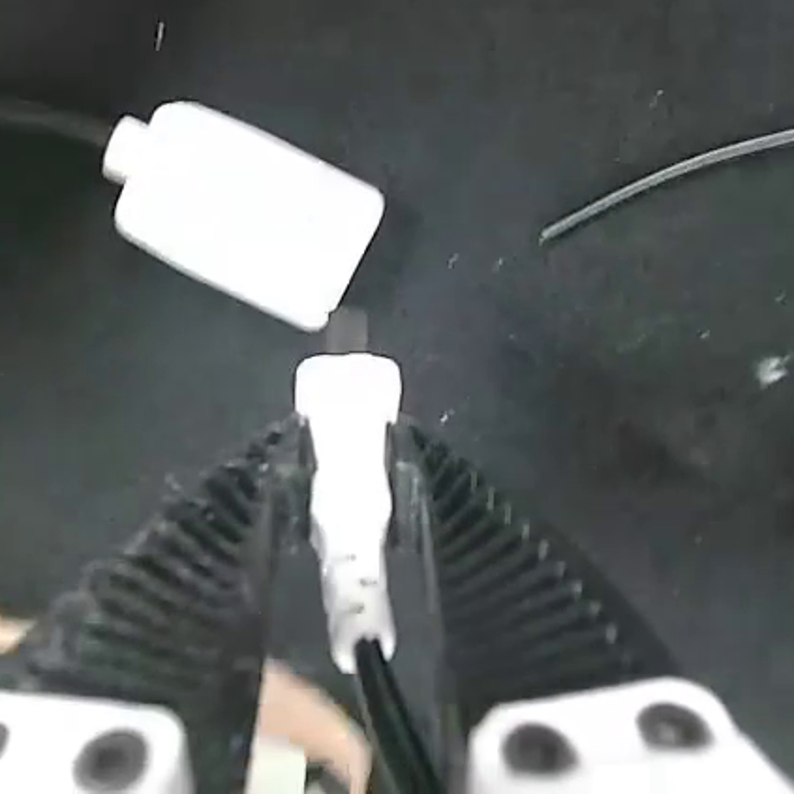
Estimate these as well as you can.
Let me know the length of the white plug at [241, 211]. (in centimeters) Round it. 6
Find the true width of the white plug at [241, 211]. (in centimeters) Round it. 3
